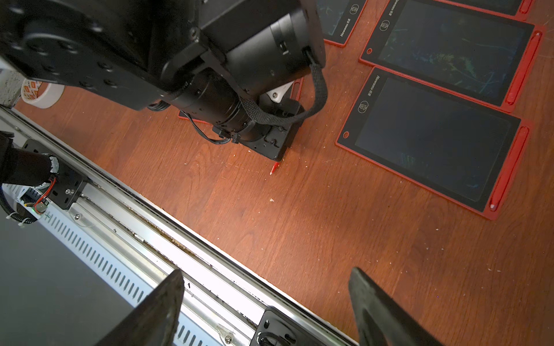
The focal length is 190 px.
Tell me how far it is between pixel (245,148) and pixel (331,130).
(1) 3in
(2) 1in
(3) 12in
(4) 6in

4

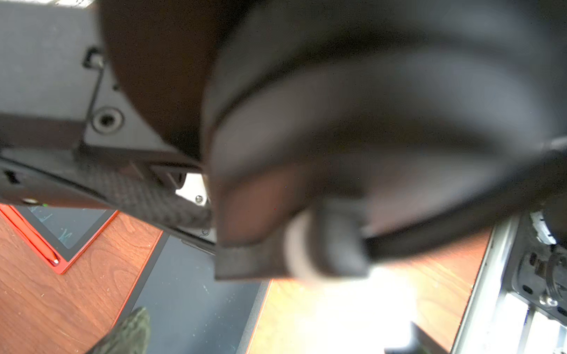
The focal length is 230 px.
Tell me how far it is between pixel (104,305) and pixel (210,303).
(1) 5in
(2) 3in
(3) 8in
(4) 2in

1

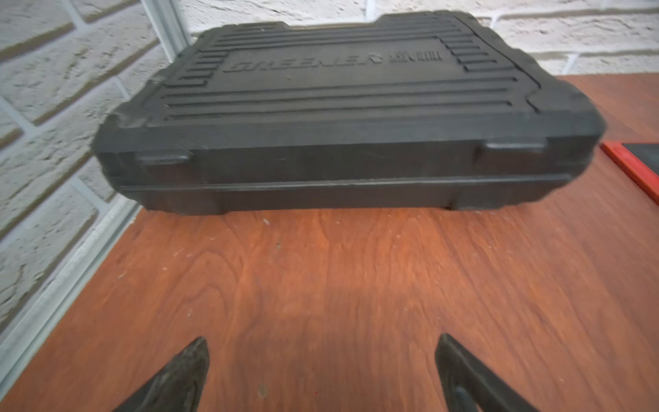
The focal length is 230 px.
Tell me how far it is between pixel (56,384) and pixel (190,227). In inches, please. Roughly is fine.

5in

